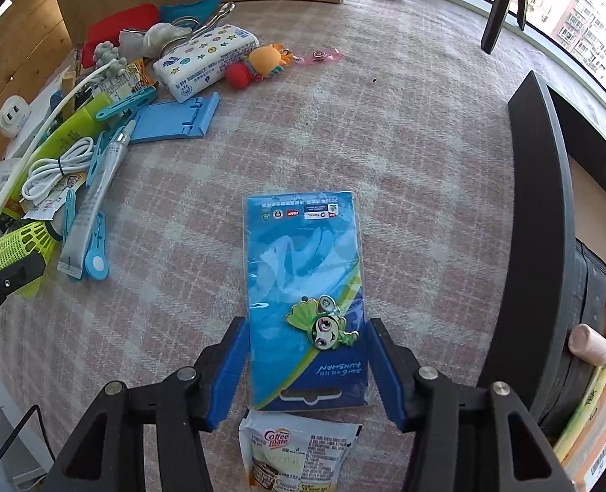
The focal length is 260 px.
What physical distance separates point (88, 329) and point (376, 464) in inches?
7.90

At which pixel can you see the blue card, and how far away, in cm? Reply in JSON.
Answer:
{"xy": [306, 277], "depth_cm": 12.0}

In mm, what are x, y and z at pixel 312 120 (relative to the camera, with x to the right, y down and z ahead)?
(5, -78, 150)

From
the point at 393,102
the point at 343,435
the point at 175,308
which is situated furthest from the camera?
the point at 393,102

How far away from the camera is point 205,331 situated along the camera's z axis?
0.413 feet

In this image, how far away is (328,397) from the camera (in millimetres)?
108

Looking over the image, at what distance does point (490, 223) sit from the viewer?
0.13 m

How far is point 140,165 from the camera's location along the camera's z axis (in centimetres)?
15.4

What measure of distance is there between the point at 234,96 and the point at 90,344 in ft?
0.66

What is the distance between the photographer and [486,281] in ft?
0.40

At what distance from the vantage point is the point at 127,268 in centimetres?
13.7

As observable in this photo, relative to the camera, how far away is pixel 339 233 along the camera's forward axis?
12.5 centimetres

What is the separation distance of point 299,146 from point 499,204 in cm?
13.2

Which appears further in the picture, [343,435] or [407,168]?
[407,168]

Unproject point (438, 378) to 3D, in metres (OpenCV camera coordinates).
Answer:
(0.043, 0.042, 0.068)

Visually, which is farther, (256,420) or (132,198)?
(132,198)

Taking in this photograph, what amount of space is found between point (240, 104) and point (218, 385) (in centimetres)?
16.7

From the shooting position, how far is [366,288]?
126mm
